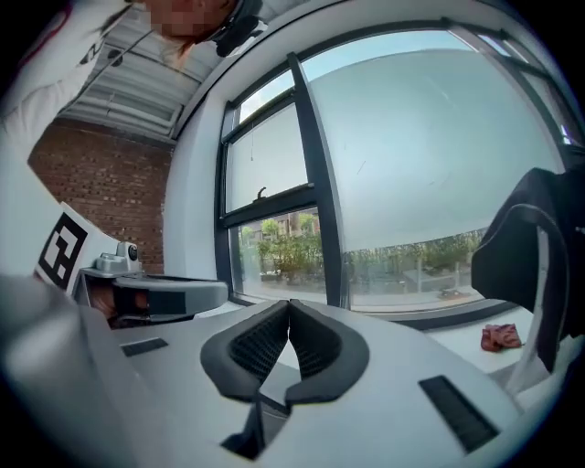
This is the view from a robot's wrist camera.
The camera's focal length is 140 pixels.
Depth order question: does pixel (206, 249) come after pixel (408, 267) going away from the camera? (yes/no) Yes
Range to pixel (266, 164)? Use centimetres. Round it. Reply in plain English. Pixel (266, 164) has a depth from the camera of 86 centimetres.
Find the depth of pixel (224, 279). Use centimetres. Round it. Reply in plain English. The depth of pixel (224, 279) is 101 centimetres.
200 centimetres — is pixel (281, 250) closer than that to the camera? (yes/no) Yes
Let me know the depth of pixel (297, 218). Use centimetres. Round it. Reply in plain English. From where the picture was taken, pixel (297, 218) is about 77 centimetres away.
How far does the camera sit from pixel (218, 230)? Use centimetres. Round it. Reply in plain English. From where the picture was taken, pixel (218, 230) is about 103 centimetres away.
